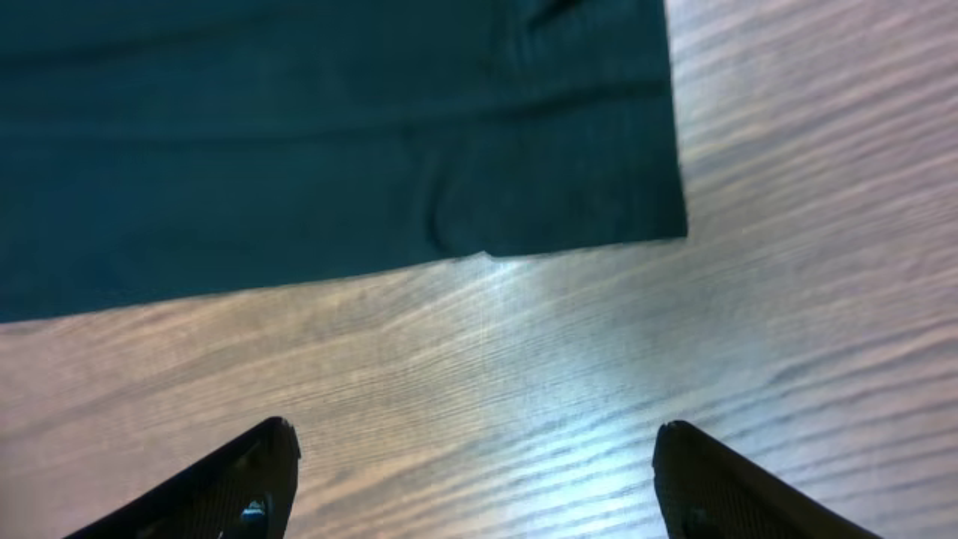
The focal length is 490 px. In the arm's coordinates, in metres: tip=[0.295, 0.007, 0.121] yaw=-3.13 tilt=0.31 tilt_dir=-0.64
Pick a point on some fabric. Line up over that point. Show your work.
Fabric: at (258, 142)
Going straight down, the gripper lands at: (548, 276)
Gap right in the picture ~ -0.148 m
Gap up in the picture ~ 0.058 m
Picture right, in the arm's axes = (cos(yaw), sin(yaw)) = (cos(-3.13), sin(-3.13)) = (-1.000, -0.012)
Picture up, in the arm's axes = (-sin(yaw), cos(yaw)) = (0.012, -1.000)
Move = gap right * picture right + gap up * picture up = -0.148 * (-1.000, -0.012) + 0.058 * (0.012, -1.000) = (0.149, -0.056) m
Goal = tip + move = (0.295, 0.007) + (0.149, -0.056) = (0.444, -0.049) m
Distance to move = sqrt(0.149**2 + (-0.056)**2) = 0.159 m
Lined up before the move (within 0.02 m)? 0.159 >= 0.02, so no
